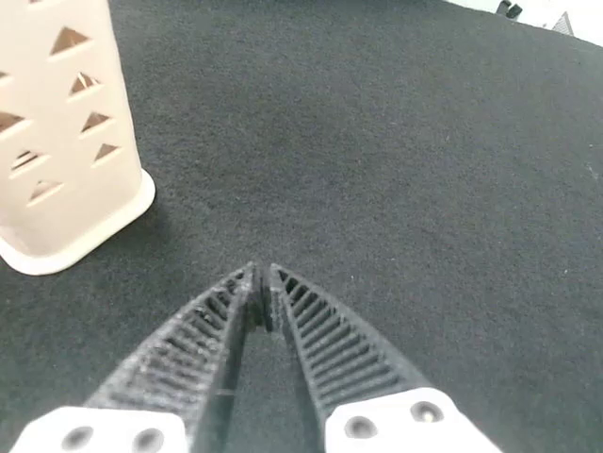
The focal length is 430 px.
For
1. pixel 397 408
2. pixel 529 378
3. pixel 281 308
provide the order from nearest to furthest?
pixel 397 408 → pixel 281 308 → pixel 529 378

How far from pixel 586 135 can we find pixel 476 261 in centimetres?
15.4

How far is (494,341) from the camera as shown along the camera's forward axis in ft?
0.651

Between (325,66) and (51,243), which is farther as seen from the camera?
(325,66)

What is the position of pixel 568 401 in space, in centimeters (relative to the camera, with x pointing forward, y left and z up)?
(18.7, -11.9, -7.9)

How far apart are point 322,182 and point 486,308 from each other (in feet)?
0.344

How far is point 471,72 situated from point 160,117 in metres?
0.228

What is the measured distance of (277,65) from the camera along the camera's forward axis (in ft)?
0.968

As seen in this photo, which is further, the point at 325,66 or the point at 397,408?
the point at 325,66

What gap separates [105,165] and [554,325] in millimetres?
219

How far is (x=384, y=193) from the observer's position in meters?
0.241

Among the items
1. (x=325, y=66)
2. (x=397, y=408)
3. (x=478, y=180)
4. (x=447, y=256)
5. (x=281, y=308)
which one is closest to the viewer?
(x=397, y=408)

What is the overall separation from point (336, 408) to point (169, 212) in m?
0.156

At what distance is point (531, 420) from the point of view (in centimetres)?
18.0

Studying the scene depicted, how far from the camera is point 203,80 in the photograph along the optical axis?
10.86 inches

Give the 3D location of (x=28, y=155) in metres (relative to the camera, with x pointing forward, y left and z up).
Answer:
(0.148, 0.092, 0.022)

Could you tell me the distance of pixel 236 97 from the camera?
27.0 centimetres

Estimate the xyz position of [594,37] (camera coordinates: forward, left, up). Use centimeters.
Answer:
(103.2, -72.5, 44.3)

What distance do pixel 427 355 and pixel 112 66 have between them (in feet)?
0.568

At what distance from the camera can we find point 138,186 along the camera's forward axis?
0.684 ft

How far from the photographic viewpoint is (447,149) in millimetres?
269

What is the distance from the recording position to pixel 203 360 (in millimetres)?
97

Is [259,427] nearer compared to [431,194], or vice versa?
[259,427]
